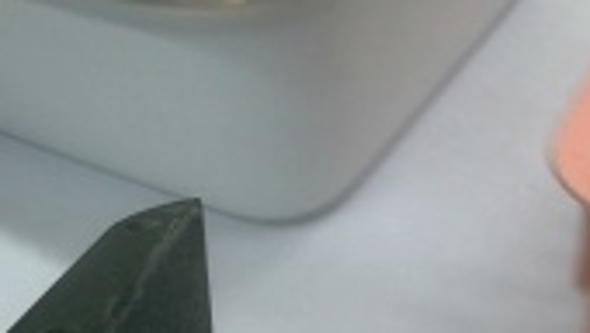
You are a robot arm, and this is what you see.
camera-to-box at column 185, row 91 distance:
21.3 centimetres
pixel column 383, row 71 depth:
23.9 centimetres
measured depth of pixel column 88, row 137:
25.8 centimetres
